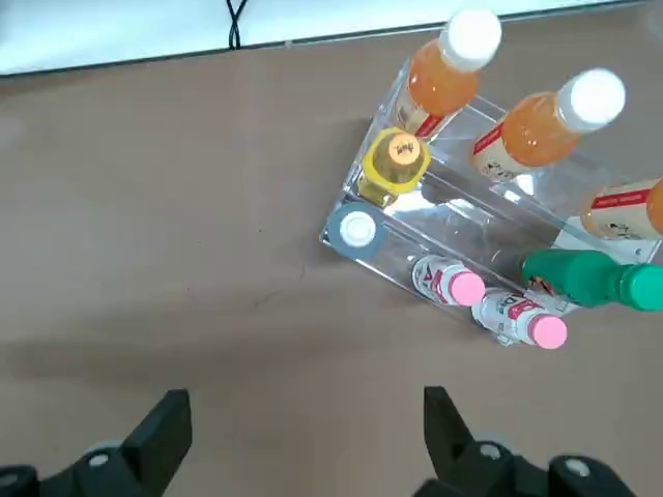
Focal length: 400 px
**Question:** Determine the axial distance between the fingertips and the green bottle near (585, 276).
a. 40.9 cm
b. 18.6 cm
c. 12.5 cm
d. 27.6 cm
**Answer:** d. 27.6 cm

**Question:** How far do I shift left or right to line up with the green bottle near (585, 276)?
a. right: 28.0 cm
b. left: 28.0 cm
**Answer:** a. right: 28.0 cm

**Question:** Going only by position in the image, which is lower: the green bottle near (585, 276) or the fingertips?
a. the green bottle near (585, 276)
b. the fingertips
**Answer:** b. the fingertips

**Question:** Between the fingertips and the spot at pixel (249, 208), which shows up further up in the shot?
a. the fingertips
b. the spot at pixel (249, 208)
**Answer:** b. the spot at pixel (249, 208)

